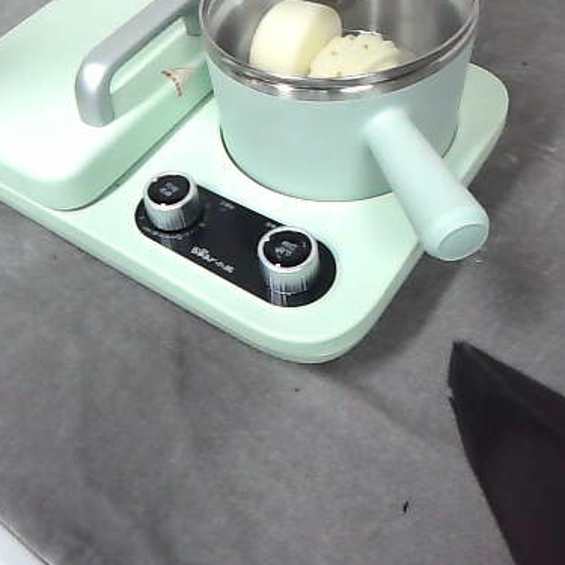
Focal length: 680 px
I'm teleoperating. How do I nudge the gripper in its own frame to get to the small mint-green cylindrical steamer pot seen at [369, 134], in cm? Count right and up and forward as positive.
8.9, -2.3, 24.1

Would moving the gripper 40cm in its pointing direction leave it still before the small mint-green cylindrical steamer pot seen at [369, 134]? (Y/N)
N

